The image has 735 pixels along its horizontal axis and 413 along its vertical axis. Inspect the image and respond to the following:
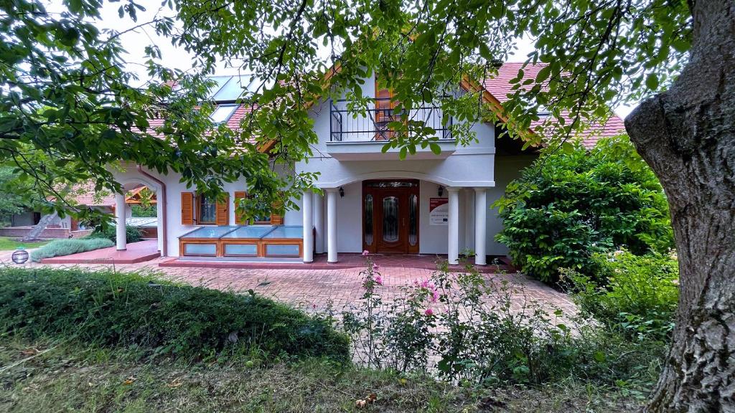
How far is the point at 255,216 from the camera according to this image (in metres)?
3.24

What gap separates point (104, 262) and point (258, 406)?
964 centimetres

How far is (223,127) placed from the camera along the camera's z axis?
3172 mm

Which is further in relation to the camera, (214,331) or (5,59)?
(214,331)

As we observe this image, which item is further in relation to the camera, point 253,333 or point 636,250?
point 636,250

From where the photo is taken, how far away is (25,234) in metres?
18.0

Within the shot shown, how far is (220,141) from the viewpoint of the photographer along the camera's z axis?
280 cm

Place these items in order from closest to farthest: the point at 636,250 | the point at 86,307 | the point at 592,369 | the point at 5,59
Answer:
1. the point at 5,59
2. the point at 592,369
3. the point at 86,307
4. the point at 636,250

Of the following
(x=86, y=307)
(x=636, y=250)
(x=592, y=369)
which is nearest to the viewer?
(x=592, y=369)

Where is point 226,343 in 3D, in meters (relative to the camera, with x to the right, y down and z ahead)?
(-1.31, 1.27, 2.58)

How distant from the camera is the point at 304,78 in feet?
8.49

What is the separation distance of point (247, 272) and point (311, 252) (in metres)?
1.80

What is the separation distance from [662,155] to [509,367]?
1742 mm

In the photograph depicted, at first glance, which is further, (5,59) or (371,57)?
(371,57)

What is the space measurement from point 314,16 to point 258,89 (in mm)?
974

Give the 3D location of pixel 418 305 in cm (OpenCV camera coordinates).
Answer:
(47, 92, 256)

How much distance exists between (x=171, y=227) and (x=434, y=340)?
9894 millimetres

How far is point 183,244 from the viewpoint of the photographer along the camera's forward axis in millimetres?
8508

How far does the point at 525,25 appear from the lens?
101 inches

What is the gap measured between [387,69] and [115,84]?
2.44 m

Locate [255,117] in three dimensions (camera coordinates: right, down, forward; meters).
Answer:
(-1.08, -0.87, 2.68)

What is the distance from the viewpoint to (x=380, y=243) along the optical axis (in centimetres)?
970

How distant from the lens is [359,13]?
2.83 m
